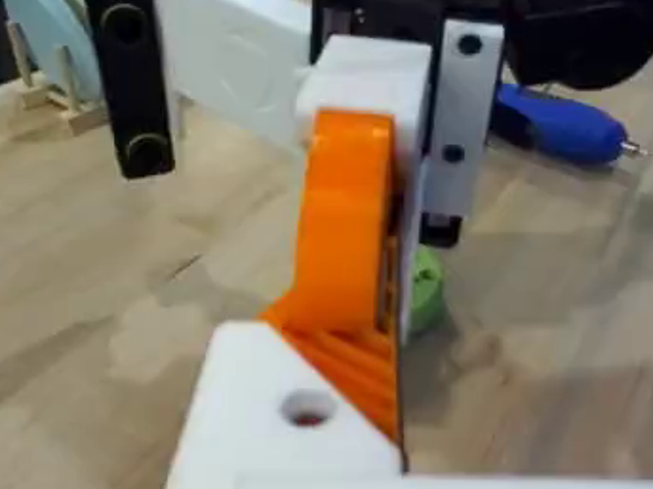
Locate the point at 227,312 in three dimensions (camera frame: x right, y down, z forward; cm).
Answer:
(-5.7, 4.0, 41.7)

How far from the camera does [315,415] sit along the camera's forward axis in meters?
0.117

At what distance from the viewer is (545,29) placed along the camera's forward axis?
300 mm

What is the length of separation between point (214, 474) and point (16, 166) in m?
0.506

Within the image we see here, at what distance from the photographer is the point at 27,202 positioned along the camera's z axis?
0.509 meters

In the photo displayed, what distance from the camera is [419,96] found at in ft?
0.597

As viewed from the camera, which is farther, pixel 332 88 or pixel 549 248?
pixel 549 248

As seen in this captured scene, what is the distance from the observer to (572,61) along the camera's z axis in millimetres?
308

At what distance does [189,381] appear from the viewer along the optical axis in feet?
1.231

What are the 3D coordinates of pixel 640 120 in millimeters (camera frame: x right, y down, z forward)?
(294, -116, 622)

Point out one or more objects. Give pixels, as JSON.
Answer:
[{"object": "wedge", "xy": [347, 248]}]

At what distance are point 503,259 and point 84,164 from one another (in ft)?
1.067

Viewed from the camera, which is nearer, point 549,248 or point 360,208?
point 360,208

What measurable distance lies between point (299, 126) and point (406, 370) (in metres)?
0.225

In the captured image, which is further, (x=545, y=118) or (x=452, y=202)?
(x=545, y=118)

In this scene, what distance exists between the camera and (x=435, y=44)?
21.5cm

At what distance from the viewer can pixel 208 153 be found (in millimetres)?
566

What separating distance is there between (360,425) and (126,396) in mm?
285
